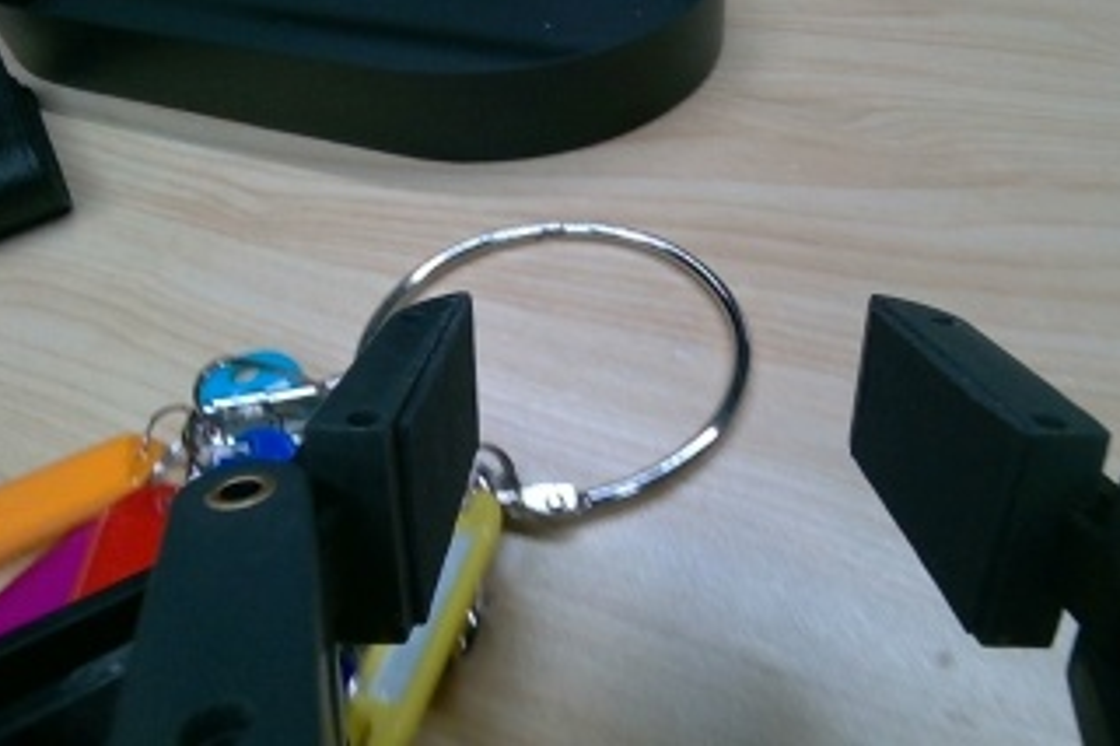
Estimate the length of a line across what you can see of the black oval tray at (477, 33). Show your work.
Real size: about 24.7 cm
Edges: (1, 33), (719, 33)
Size in pixels = 719 - 1 = 718 px
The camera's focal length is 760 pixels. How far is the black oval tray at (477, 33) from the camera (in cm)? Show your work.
Depth = focal length * real size / size in pixels = 760 * 24.7 / 718 = 26.1 cm
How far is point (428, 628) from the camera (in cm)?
11.6
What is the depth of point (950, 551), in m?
0.080
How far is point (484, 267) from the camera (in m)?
0.196
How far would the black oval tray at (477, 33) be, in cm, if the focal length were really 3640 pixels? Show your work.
Depth = focal length * real size / size in pixels = 3640 * 24.7 / 718 = 125.2 cm
